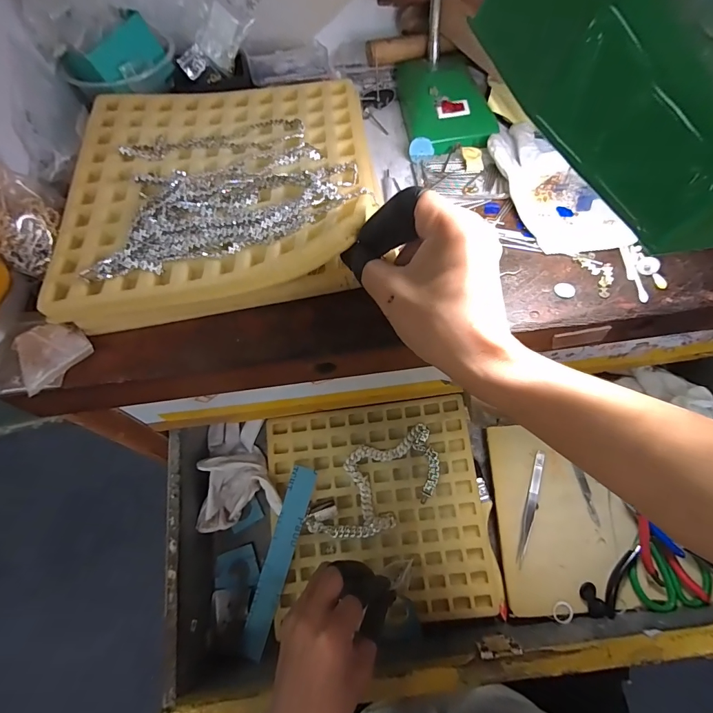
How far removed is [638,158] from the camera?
0.513 feet

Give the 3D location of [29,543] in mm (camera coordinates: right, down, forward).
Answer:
(-1033, 596, 1288)

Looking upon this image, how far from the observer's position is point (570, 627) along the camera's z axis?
402 millimetres

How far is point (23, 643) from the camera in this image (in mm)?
1138

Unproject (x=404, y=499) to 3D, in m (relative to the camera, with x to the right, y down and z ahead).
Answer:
(0.061, 0.179, 0.475)

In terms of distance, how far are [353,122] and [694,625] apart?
1.980 feet

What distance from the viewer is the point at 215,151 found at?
1.231 feet

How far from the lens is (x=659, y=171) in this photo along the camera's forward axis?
0.15 metres

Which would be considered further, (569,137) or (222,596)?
(222,596)

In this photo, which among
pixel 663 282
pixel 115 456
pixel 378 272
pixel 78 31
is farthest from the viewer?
pixel 115 456

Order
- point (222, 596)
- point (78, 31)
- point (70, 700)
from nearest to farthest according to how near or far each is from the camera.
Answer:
point (78, 31) → point (222, 596) → point (70, 700)

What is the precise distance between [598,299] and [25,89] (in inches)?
20.63

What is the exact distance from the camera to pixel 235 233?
0.31 metres

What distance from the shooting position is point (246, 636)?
0.44 meters

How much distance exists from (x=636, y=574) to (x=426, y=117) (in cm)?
54.8

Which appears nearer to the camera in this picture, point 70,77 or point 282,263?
point 282,263

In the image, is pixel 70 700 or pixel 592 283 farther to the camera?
pixel 70 700

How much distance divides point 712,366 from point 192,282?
57.7 cm

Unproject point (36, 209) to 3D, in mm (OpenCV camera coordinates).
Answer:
(-252, -116, 326)

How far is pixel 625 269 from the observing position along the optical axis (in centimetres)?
30.1

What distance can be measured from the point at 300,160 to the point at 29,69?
0.25 meters

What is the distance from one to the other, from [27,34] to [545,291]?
52.4 centimetres

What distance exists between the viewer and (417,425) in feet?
1.61
